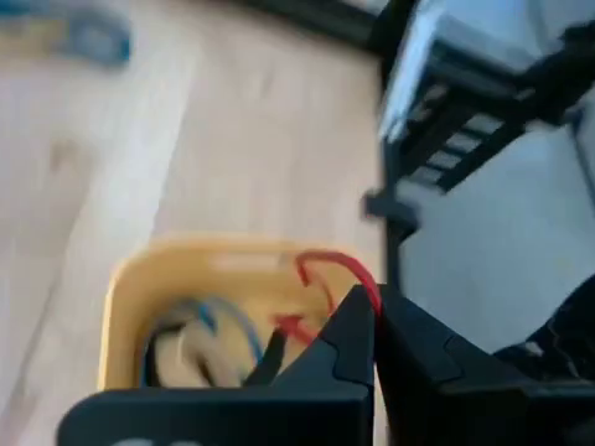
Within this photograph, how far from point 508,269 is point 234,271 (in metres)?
1.537

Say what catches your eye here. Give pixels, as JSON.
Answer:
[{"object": "reddish rubber band", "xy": [345, 262]}]

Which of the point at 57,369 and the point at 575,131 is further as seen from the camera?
the point at 575,131

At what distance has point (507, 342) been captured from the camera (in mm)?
1345

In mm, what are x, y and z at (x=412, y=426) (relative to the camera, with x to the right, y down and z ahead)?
(20, 36, 69)

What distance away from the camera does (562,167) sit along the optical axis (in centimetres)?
193.5

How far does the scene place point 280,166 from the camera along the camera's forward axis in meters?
0.354

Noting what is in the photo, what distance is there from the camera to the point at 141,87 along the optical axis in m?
0.346

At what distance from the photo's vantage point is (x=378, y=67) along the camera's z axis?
18.20 inches

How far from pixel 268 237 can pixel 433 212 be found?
1.312 m

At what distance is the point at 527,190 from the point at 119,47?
1.856 metres

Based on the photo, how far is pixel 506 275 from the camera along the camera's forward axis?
1.486m

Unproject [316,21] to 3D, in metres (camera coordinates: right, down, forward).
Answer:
(0.022, -0.219, 0.438)

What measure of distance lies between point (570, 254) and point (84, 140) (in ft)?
6.314

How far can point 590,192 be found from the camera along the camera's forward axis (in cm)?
192.6

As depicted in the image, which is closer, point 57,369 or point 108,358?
point 108,358

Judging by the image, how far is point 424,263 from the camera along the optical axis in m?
1.388

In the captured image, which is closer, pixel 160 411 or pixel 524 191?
pixel 160 411
